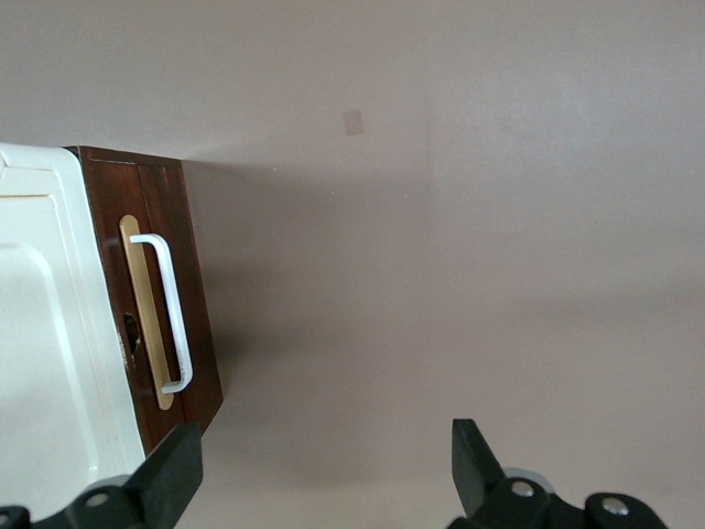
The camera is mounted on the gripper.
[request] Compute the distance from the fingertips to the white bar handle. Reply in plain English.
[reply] Distance from the fingertips to the white bar handle: 33.8 cm.
